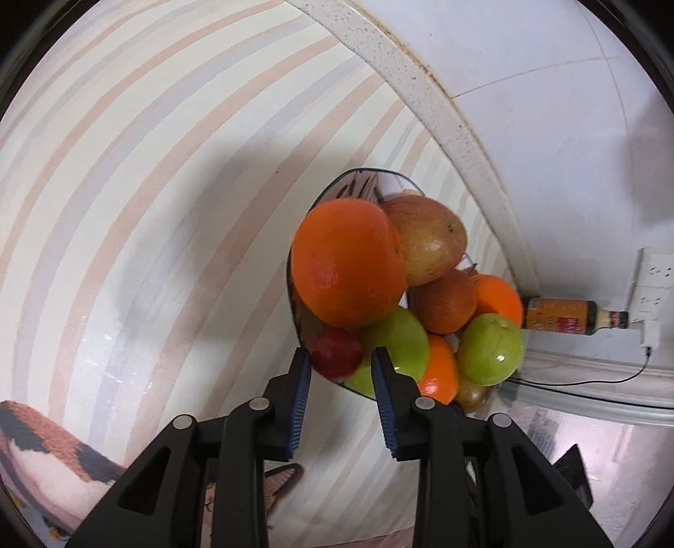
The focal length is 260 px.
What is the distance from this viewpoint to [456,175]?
275 mm

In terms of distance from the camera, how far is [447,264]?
0.15 metres

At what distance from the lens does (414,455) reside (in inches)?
2.57

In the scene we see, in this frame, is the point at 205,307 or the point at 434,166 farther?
the point at 434,166

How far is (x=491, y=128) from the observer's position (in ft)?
0.67

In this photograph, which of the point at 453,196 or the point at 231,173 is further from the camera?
the point at 453,196

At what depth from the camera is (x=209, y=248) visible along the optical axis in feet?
0.44

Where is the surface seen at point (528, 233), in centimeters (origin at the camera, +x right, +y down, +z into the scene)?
(28.5, -8.0, 30.7)

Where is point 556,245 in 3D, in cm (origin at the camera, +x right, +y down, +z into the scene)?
(33.2, -6.2, 28.6)

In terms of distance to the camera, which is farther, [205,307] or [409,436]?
[205,307]

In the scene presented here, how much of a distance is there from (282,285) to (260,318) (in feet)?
0.08

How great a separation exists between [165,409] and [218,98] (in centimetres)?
20.2

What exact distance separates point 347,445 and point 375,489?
3.84 inches

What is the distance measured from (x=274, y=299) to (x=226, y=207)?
6.4 centimetres

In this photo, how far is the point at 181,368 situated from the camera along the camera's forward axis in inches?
4.93

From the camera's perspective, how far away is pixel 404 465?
0.804ft

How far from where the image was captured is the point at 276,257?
6.22 inches

